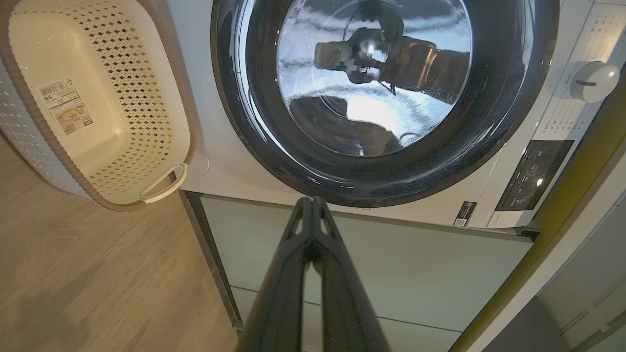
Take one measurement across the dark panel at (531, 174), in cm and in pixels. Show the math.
Physical size: about 14.9 cm
Endpoints: (511, 211), (552, 140)
Apparent size = sqrt((552 - 511)^2 + (211 - 140)^2) = 82 px
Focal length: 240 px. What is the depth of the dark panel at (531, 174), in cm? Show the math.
Distance from the camera = focal length * physical size / apparent size = 240 * 14.9 / 82 = 43.6 cm
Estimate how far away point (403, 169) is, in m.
0.449
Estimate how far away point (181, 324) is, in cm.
74.5
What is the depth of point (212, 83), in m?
0.456
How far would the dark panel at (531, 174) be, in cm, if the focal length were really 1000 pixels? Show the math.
Distance from the camera = focal length * physical size / apparent size = 1000 * 14.9 / 82 = 181.7 cm
